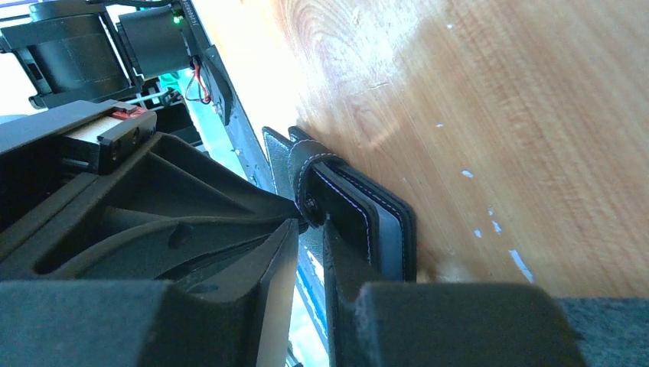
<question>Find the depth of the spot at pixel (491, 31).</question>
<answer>6.6 centimetres</answer>
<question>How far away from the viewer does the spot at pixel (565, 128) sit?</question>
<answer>6.1 centimetres</answer>
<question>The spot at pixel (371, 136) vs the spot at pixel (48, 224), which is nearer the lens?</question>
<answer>The spot at pixel (48, 224)</answer>
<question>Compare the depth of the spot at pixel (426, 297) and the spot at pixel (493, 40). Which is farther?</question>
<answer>The spot at pixel (493, 40)</answer>
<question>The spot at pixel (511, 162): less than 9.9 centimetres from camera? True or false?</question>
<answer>True</answer>
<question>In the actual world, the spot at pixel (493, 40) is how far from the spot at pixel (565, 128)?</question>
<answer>2.2 centimetres</answer>
